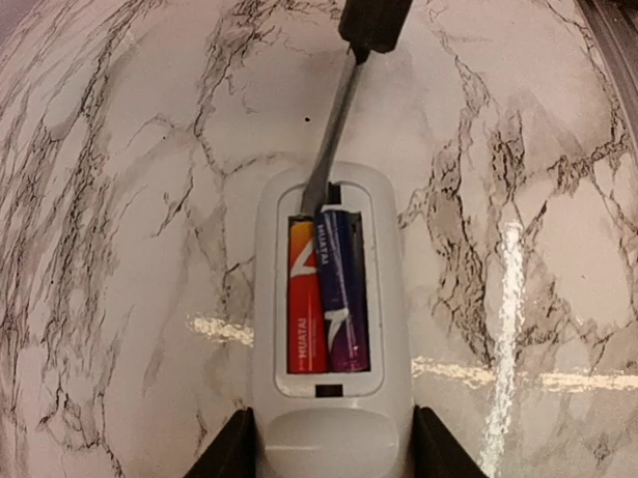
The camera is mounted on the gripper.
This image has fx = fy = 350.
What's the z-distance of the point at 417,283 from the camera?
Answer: around 0.110 m
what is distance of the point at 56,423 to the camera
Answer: around 0.113 m
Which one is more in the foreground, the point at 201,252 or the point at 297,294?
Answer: the point at 297,294
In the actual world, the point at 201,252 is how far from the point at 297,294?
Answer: around 0.053 m
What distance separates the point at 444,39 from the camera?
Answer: around 0.147 m
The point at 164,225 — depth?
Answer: around 0.136 m
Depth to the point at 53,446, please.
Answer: around 0.109 m
